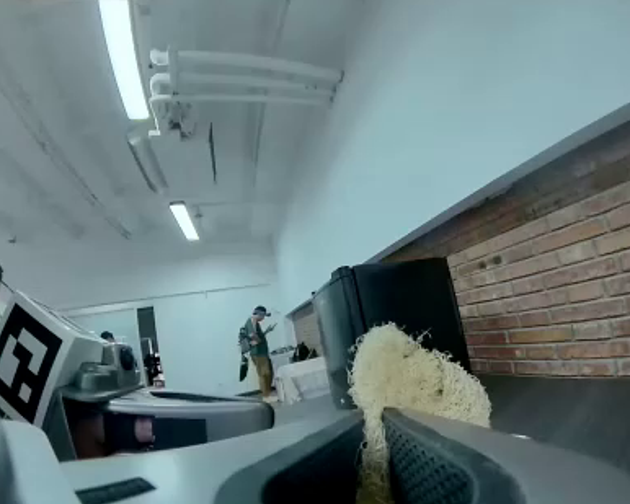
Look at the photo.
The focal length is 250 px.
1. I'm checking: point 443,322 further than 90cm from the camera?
no
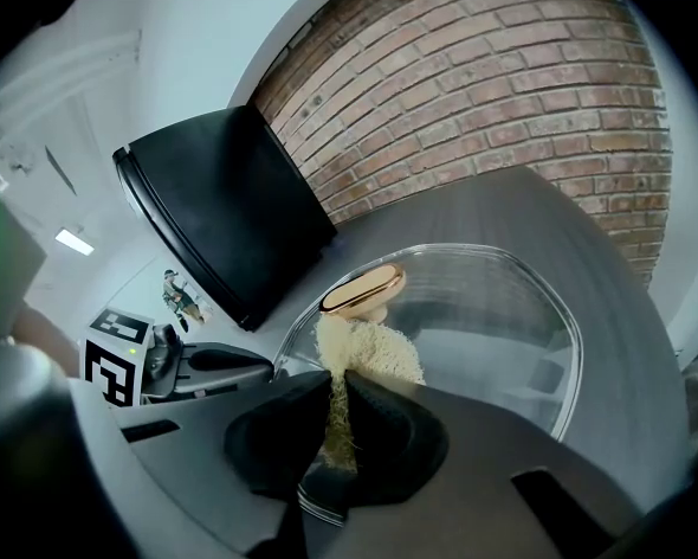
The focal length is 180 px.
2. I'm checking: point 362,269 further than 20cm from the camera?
yes
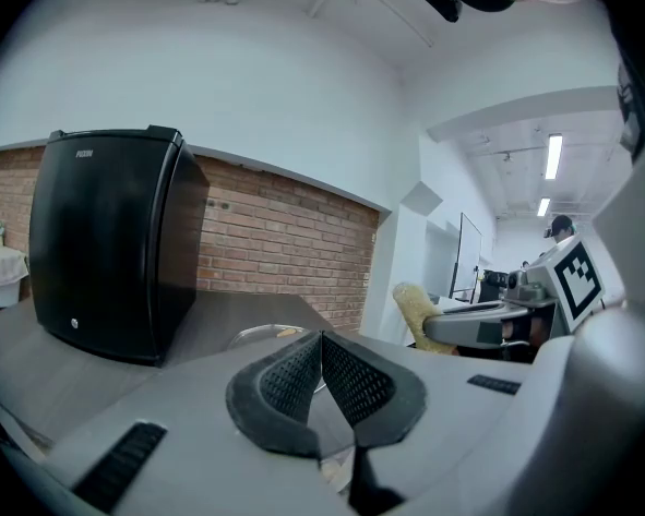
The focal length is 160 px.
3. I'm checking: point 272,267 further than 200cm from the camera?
no
